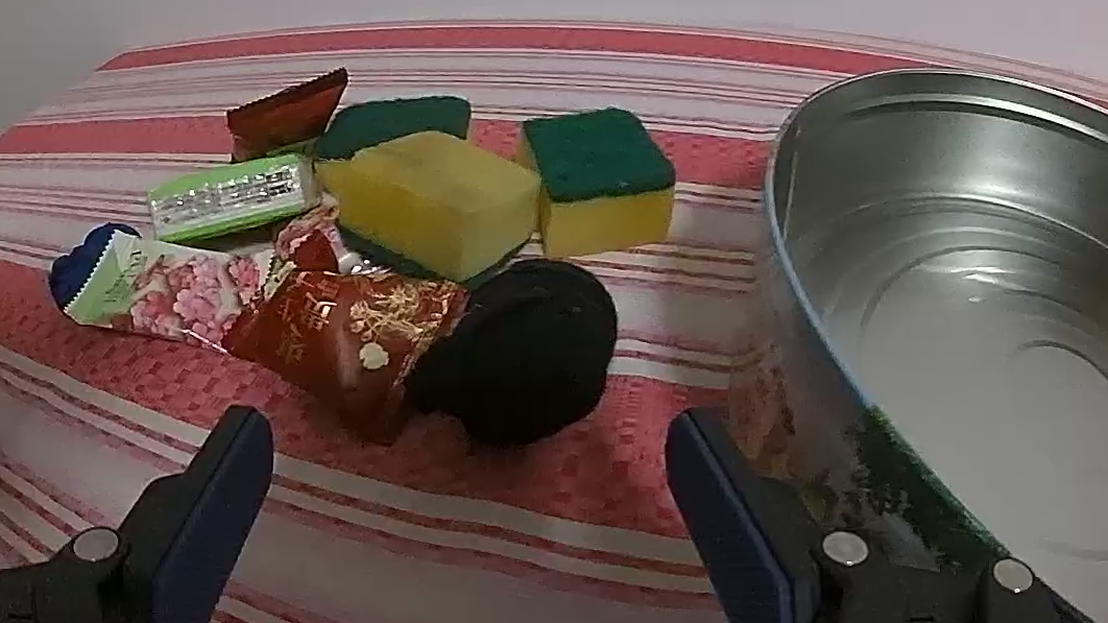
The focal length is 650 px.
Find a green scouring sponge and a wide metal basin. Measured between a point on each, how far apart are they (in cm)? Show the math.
Green scouring sponge: at (363, 125), depth ≈ 29.2 cm
Wide metal basin: at (978, 431), depth ≈ 14.7 cm
Difference in the image plane ≈ 23.3 cm
Depth difference = 29.2 − 14.7 = 14.5 cm
Distance = √(difference in the image plane² + depth difference²) = √(23.3² + 14.5²) = 27.4 cm
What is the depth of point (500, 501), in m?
0.156
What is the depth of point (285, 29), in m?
0.547
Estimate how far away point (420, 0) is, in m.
0.518
